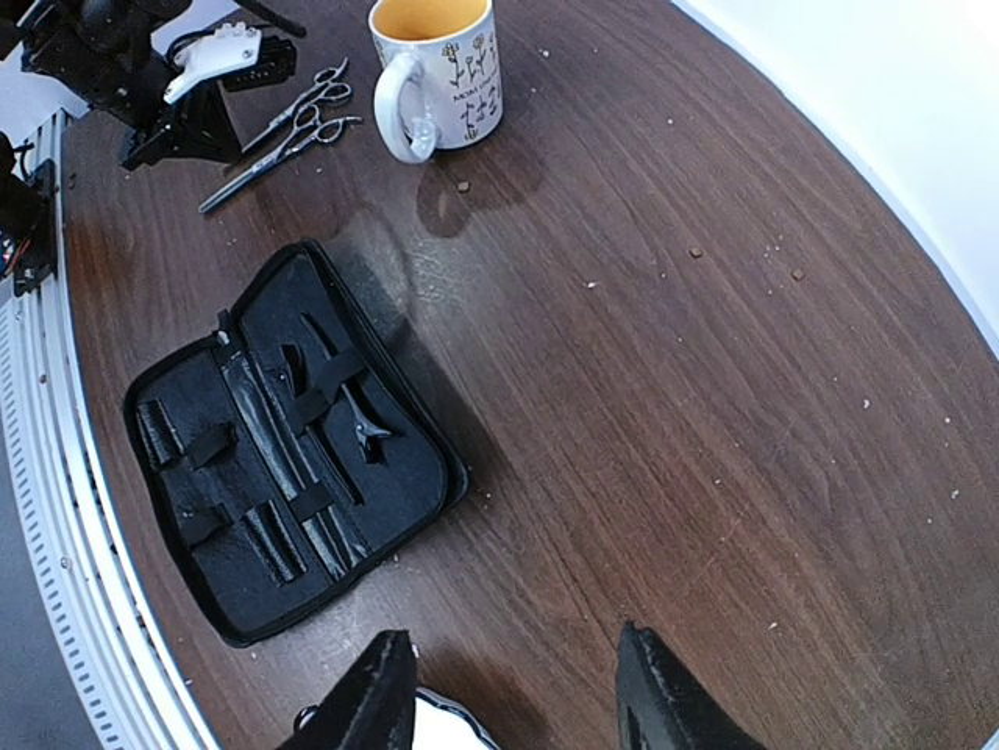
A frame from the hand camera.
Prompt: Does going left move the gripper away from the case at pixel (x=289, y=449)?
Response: No.

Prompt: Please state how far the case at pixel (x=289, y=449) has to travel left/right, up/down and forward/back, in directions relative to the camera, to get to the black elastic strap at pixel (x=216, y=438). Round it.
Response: Left 0.06 m, up 0.01 m, back 0.00 m.

